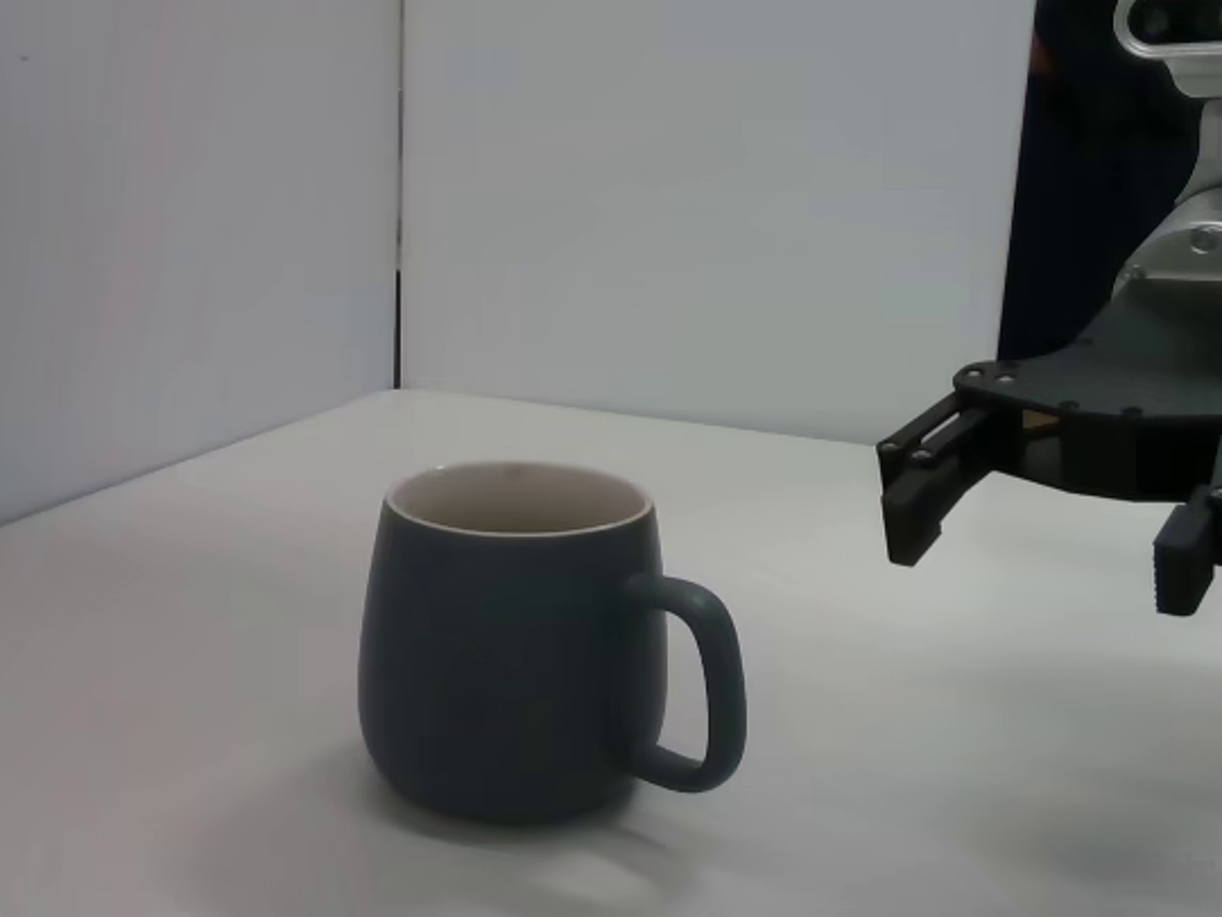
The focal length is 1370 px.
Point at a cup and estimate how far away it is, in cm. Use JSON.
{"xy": [512, 655], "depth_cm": 37.6}
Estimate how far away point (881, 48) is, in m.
0.80
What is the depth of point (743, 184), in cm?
84.4
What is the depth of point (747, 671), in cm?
51.4
